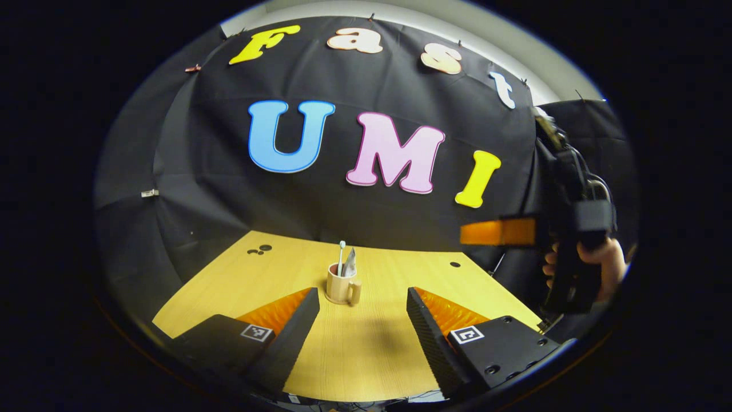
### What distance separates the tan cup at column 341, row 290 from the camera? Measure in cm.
roughly 42.0 cm

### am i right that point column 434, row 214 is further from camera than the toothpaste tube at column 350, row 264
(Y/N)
Y

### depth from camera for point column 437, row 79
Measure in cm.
roughly 53.3 cm

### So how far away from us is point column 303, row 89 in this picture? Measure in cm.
roughly 50.4 cm

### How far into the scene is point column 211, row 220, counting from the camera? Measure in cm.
roughly 57.9 cm

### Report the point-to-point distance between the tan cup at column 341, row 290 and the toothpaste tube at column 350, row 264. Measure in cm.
roughly 8.5 cm

